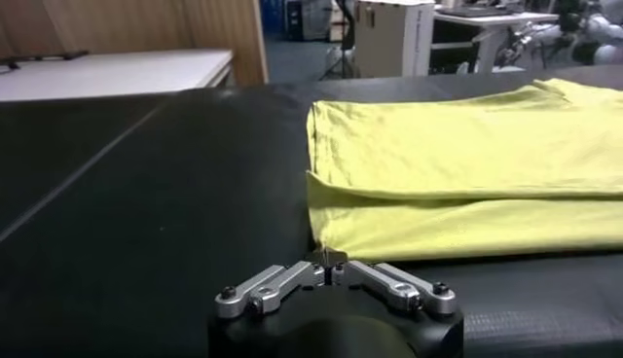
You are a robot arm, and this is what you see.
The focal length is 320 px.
> In this picture, how far from the camera is the surface at (122, 262)?
(a) 0.437 m
(b) 0.255 m
(b) 0.255 m
> From this vantage point, how far off is the T-shirt at (458, 165)?
(a) 0.363 m
(b) 0.221 m
(c) 0.597 m
(a) 0.363 m
> camera to the surface at (77, 60) distance pls
(a) 1.097 m
(b) 0.633 m
(c) 0.365 m
(d) 0.211 m
(a) 1.097 m
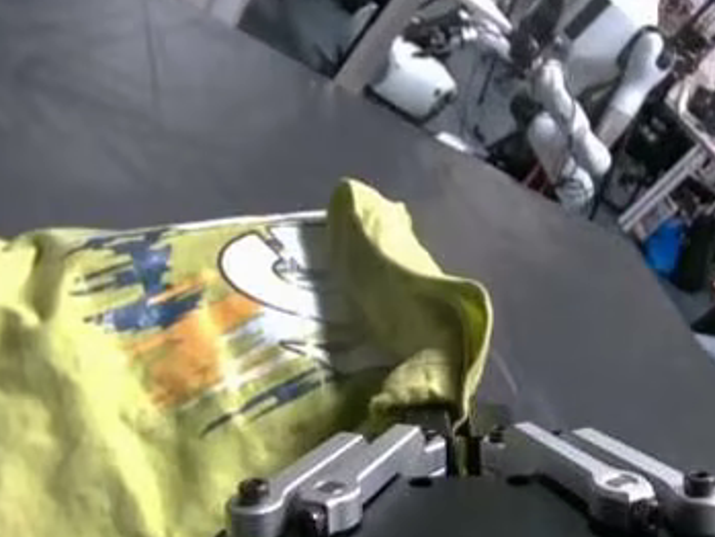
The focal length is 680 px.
> In this picture, how far from the camera is the surface at (431, 119)?
(a) 13.617 m
(b) 1.558 m
(c) 3.210 m
(d) 6.611 m
(c) 3.210 m
> From this vantage point, how far off is the surface at (72, 23)?
(a) 0.640 m
(b) 0.296 m
(c) 0.435 m
(c) 0.435 m
> camera to the surface at (519, 134) distance pls
(a) 2.361 m
(b) 3.501 m
(a) 2.361 m
